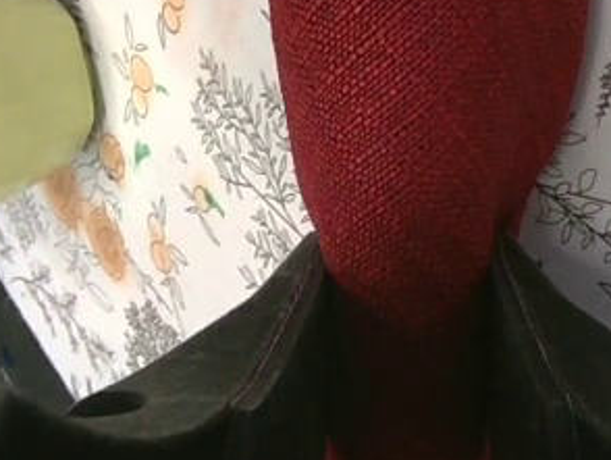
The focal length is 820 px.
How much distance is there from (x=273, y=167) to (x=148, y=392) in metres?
0.130

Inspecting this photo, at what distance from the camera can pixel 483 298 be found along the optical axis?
0.128m

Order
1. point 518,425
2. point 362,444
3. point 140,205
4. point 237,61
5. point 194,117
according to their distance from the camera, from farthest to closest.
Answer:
point 140,205
point 194,117
point 237,61
point 362,444
point 518,425

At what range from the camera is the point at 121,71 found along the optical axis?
26.0 cm

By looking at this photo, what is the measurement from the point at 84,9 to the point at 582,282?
194mm

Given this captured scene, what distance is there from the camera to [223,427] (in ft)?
0.216

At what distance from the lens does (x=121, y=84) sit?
26.2 centimetres

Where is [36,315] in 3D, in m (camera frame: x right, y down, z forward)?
(-0.124, 0.039, 0.407)

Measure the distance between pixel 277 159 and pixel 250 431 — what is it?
0.457 ft

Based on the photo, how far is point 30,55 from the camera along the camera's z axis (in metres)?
0.258

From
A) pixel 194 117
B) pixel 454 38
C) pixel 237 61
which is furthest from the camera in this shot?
pixel 194 117

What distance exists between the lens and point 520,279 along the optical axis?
0.371 ft

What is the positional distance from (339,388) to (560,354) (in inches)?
2.13

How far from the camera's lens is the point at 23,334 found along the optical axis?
0.438 metres

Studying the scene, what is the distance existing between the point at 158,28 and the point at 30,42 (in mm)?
49

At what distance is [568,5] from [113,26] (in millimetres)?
175

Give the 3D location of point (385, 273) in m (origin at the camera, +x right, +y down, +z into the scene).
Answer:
(0.012, 0.006, 0.123)

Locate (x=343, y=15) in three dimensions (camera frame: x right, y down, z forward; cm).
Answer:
(0.5, -2.9, 10.9)

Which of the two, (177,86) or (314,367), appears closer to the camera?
(314,367)

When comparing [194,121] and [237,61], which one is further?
[194,121]

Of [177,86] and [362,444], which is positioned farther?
[177,86]

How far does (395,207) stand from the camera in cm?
11.8

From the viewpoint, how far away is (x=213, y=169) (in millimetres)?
232
